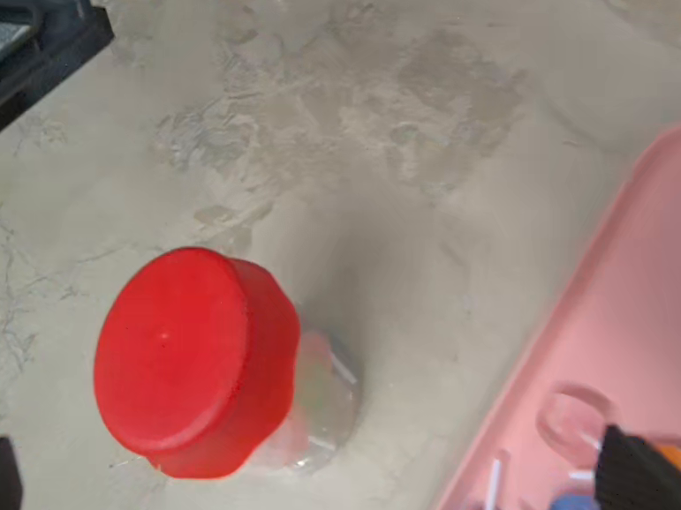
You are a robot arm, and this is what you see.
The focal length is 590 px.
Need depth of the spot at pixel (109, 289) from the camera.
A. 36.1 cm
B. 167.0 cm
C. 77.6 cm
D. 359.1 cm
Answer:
A.
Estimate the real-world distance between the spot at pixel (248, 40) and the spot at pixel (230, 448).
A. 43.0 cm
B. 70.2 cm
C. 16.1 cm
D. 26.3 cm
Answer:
D.
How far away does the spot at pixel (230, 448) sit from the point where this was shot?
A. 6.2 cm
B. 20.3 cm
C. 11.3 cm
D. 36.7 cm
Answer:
B.
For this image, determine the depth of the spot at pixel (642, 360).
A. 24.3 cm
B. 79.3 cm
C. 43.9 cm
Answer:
A.
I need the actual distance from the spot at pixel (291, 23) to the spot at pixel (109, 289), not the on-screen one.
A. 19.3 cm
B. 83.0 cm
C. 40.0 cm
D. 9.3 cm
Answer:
A.
